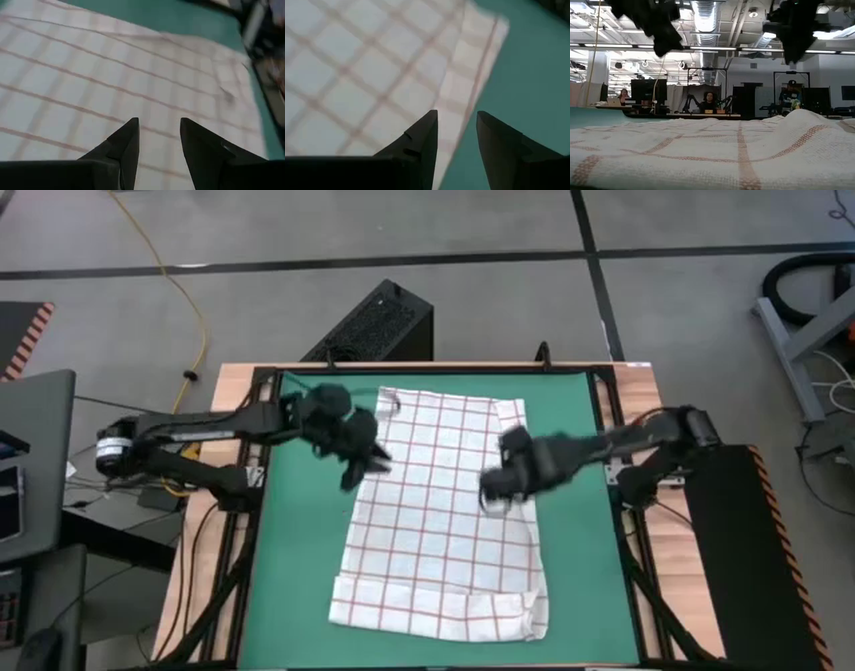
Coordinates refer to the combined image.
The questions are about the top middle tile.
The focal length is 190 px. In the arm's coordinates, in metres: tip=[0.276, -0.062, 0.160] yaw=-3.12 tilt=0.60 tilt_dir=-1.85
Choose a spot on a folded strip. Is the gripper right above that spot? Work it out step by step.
Folded strip: pixel (455, 126)
Going straight down, the gripper lands at: (424, 123)
Error right in the image ≈ 0.048 m
Error up in the image ≈ -0.004 m
Image right, in the arm's axes = (cos(yaw), sin(yaw)) = (cos(-3.12), sin(-3.12)) = (-1.000, -0.022)
Image up, in the arm's axes = (-sin(yaw), cos(yaw)) = (0.022, -1.000)
Move = error right · image right + error up · image up = 0.048 · (-1.000, -0.022) + (-0.004) · (0.022, -1.000) = (-0.048, 0.003) m
Goal = tip + move = (0.276, -0.062) + (-0.048, 0.003) = (0.228, -0.059) m
Length of the move = √((-0.048)² + 0.003²) = 0.048 m
Lined up (within 0.02 m)? 0.048 ≥ 0.02, so no
